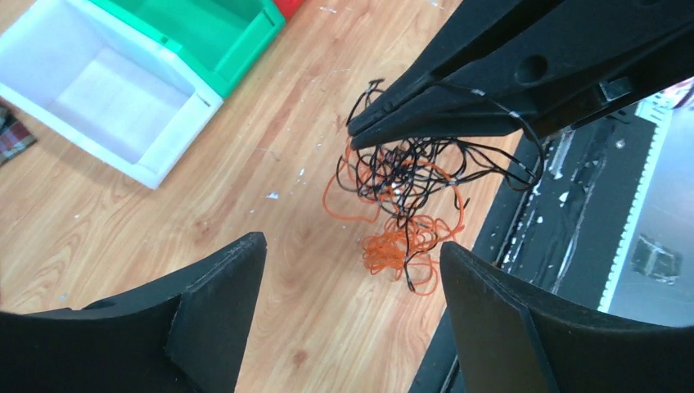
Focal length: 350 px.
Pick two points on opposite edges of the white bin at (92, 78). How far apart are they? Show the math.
Physical size ≈ 12.1 cm
Opposite edges: (67, 137), (136, 30)
Apparent size = √((136 - 67)² + (137 - 30)²) = 127 px
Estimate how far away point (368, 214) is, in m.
0.398
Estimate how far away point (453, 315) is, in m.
0.125
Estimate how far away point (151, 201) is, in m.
0.382
